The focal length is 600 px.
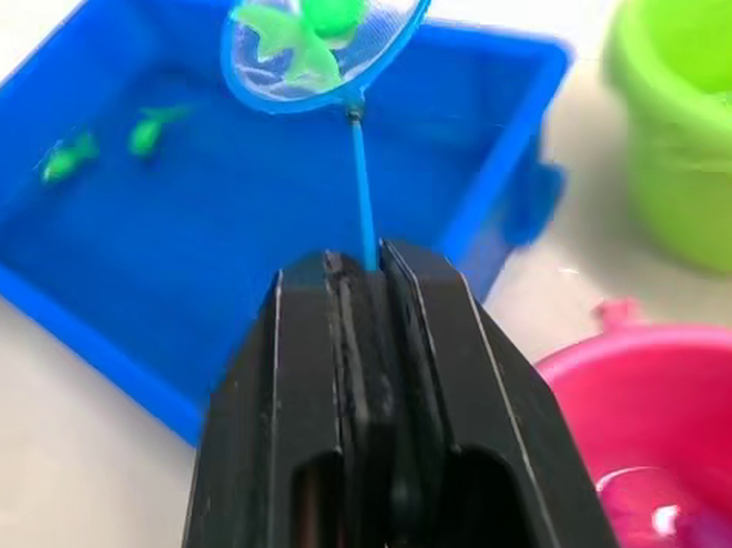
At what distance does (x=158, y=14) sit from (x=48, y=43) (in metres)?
0.066

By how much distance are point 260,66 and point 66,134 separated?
23.0cm

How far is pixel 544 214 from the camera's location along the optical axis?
262mm

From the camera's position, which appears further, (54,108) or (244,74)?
(54,108)

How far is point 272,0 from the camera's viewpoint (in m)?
0.184

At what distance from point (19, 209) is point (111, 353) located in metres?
0.199

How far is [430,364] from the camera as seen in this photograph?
2.49 inches

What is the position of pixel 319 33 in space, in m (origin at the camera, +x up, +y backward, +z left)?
(0.072, -0.175, 0.014)

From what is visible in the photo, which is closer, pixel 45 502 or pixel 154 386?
pixel 154 386

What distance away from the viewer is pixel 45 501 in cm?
27.6

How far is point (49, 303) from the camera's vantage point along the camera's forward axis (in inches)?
9.13

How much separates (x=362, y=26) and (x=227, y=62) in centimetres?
4.6

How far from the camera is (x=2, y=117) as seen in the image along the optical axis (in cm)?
32.1

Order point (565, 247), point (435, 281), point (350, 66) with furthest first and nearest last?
point (565, 247), point (350, 66), point (435, 281)

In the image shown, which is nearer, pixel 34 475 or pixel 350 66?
pixel 350 66

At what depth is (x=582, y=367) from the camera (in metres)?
0.155

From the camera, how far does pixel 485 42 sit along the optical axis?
235 millimetres

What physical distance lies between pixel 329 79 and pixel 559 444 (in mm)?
137

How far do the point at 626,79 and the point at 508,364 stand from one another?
0.519 feet

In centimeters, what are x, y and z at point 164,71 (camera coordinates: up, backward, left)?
(13.3, -38.2, 13.2)

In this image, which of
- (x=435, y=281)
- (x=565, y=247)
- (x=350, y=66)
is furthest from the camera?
(x=565, y=247)

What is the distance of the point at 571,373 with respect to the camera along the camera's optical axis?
15.5 centimetres

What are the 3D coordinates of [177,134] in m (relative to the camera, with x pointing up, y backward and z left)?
(0.086, -0.359, 0.116)
